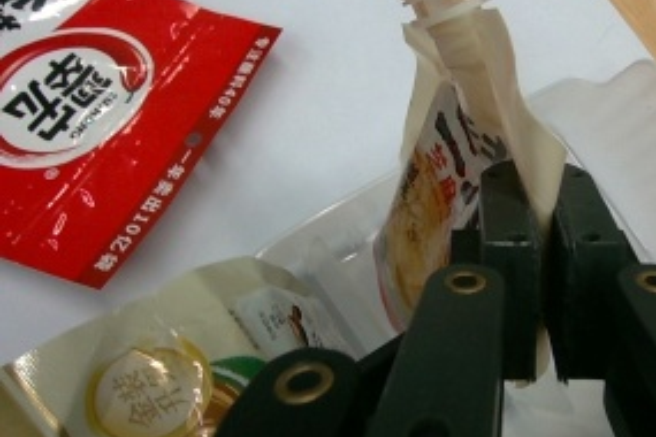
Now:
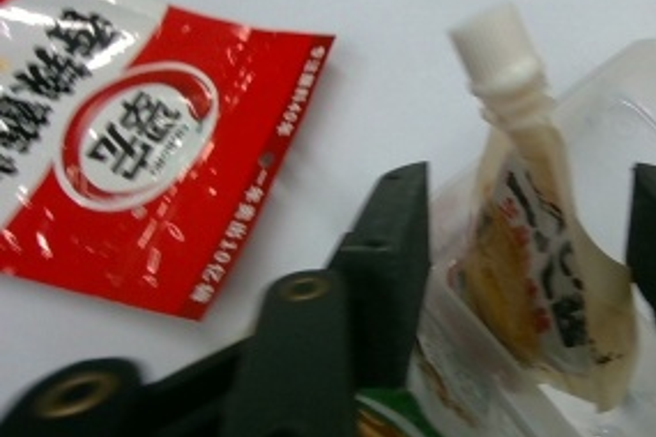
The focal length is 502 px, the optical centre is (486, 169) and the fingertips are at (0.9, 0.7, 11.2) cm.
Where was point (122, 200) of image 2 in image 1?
[34, 159]
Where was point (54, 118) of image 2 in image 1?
out of view
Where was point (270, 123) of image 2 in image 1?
[203, 103]
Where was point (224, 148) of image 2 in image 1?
[152, 122]
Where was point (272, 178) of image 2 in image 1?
[197, 158]
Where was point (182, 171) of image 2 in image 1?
[104, 138]
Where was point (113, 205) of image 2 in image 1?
[24, 163]
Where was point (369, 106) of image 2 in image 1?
[307, 102]
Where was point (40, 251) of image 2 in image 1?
out of view
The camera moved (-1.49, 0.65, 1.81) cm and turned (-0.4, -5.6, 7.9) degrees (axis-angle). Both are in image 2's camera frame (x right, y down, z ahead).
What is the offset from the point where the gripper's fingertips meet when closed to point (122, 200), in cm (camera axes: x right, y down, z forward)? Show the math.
In image 1: (34, 159)
Lens distortion: small
With the camera's turn undone = (34, 159) rotated by (0.4, 5.6, -7.9) degrees = (118, 211)
Parallax in y = 211 − 200 = 11 px
Pixels from centre = 211 − 169 = 42 px
Depth = (focal length × move down − pixels from centre × move ahead) / parallax = (502 × 0.65 − 42 × 1.81) / 11 = (326.3 − 76.02) / 11 = 250.28 / 11 = 22.8 cm
Right of the camera ≈ -16.8 cm
Down from the camera ≈ 1.4 cm
From the fingertips = (right, down, depth) − fingertips = (-16.8, 1.4, 22.8) − (0.9, 0.7, 11.2) = (-17.7, 0.7, 11.6) cm
If I closed now, would that point be between the fingertips? no
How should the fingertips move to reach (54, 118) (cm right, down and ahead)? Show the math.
In image 1: out of view, so can't triangulate
Depth ≈ 23.6 cm
Right of the camera ≈ -20.6 cm
Down from the camera ≈ -2.4 cm
From the fingertips = (right, down, depth) − fingertips = (-20.6, -2.4, 23.6) − (0.9, 0.7, 11.2) = (-21.5, -3.1, 12.4) cm
If I closed now, would that point be between the fingertips? no
